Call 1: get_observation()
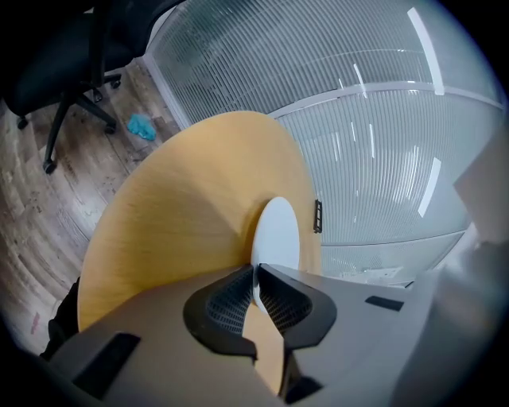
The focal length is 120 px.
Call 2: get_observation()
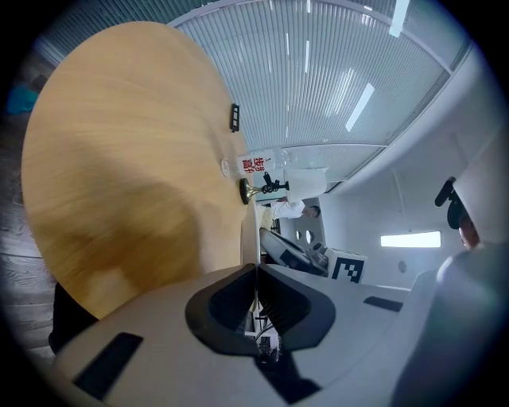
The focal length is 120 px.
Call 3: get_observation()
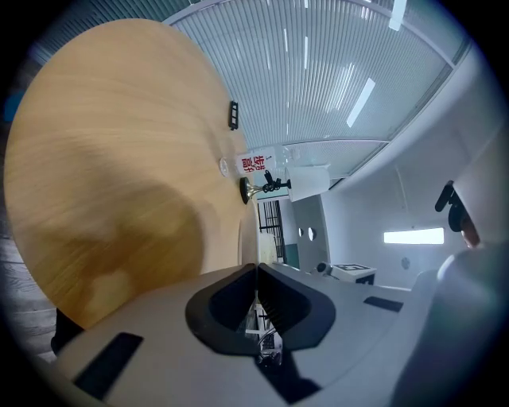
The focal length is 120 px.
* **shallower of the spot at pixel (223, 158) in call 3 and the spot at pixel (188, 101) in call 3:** The spot at pixel (188, 101) in call 3
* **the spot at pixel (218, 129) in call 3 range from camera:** 31.5 cm
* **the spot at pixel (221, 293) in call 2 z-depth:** 6.3 cm
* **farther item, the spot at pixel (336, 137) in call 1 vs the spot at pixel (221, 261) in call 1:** The spot at pixel (336, 137) in call 1
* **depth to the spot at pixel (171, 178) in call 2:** 16.1 cm
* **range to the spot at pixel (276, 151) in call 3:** 31.0 cm
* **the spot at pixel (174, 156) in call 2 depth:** 16.2 cm
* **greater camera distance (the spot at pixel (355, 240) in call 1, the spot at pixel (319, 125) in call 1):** The spot at pixel (355, 240) in call 1
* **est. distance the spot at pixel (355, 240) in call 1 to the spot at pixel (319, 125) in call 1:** 89.7 cm
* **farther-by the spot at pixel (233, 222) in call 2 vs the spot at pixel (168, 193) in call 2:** 29.2 cm
